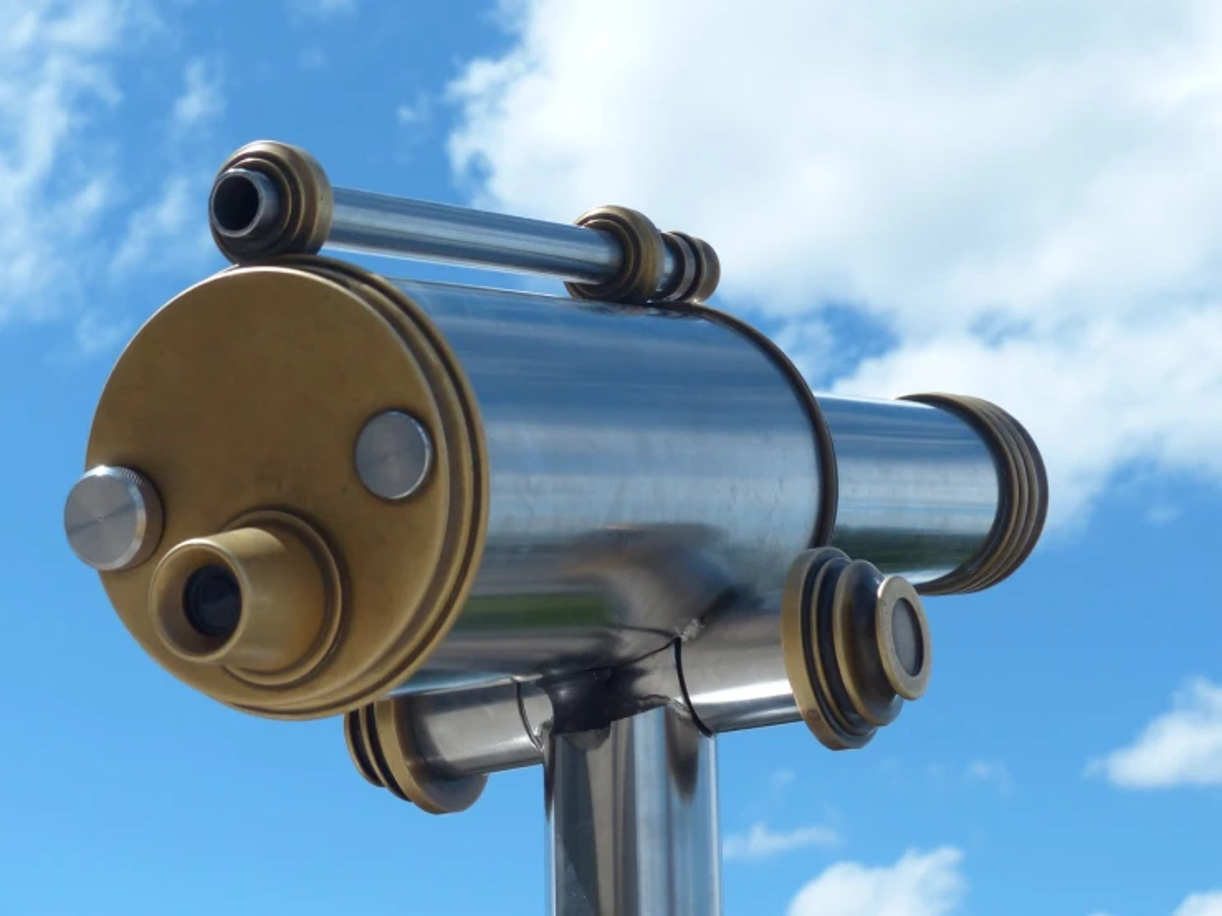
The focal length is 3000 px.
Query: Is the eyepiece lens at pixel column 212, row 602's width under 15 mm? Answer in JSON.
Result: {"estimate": false}
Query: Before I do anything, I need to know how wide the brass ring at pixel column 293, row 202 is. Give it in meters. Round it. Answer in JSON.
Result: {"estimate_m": 0.05}
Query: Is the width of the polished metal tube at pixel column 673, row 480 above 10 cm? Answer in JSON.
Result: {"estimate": true}
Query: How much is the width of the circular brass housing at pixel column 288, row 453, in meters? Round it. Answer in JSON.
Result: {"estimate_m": 0.18}
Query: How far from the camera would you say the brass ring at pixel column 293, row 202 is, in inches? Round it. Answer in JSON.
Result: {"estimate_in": 49}
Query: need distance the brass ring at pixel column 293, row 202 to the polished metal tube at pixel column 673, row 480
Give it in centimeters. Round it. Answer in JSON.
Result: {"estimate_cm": 20}
